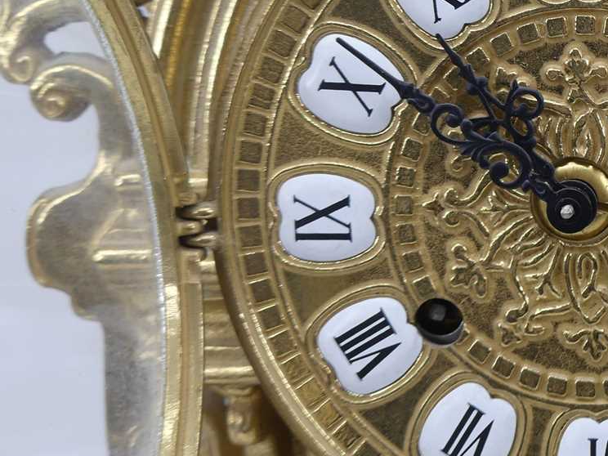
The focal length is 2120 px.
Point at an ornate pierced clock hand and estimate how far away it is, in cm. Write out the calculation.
Position in the image: (498, 139)
Edge pixels: (338, 41), (593, 215)
Span in the image = √((593 - 338)² + (215 - 41)²) = 309 px
True span ≈ 5.4 cm
Depth = focal length × true span / span in the image = 2120 × 5.4 / 309 = 37.0 cm
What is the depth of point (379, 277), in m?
0.38
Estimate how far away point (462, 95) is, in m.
0.38
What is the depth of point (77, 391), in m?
0.36
